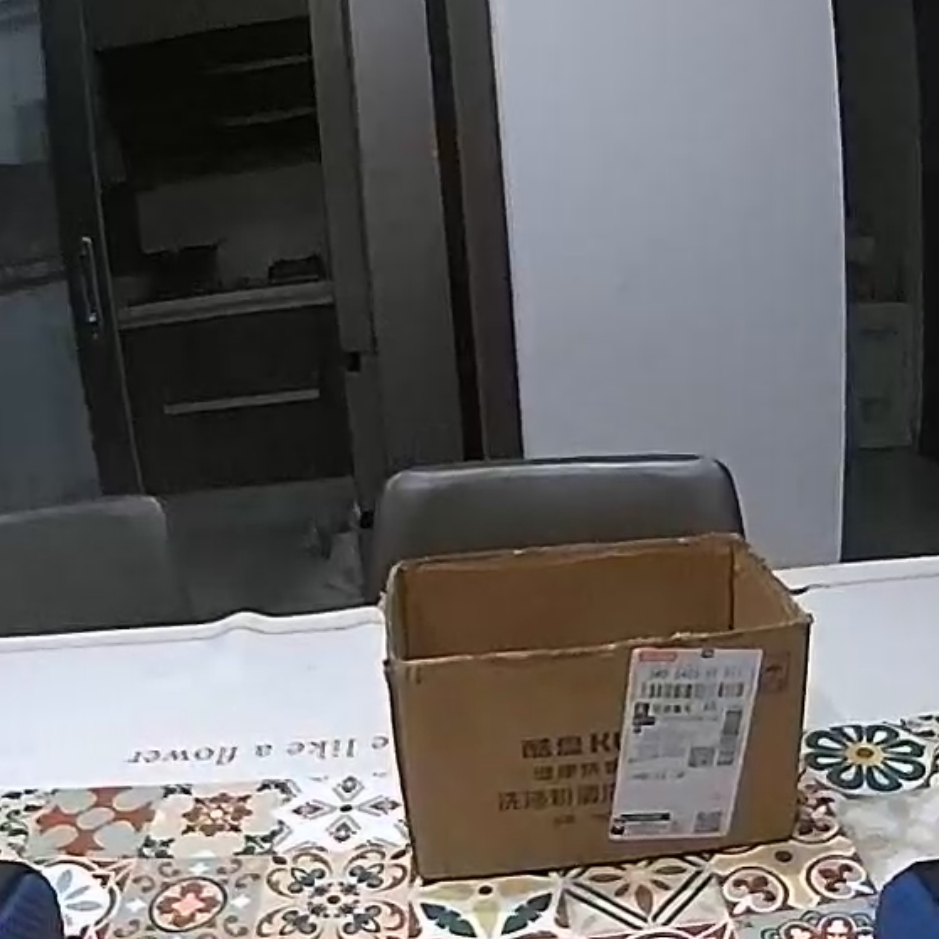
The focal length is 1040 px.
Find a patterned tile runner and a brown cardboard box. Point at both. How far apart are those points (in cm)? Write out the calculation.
Patterned tile runner: at (259, 928), depth ≈ 57.1 cm
Brown cardboard box: at (493, 616), depth ≈ 68.6 cm
Difference in the image plane ≈ 22.5 cm
Depth difference = 68.6 − 57.1 = 11.5 cm
Distance = √(difference in the image plane² + depth difference²) = √(22.5² + 11.5²) = 25.3 cm
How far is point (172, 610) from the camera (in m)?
1.021
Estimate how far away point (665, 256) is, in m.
1.650
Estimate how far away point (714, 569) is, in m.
0.680
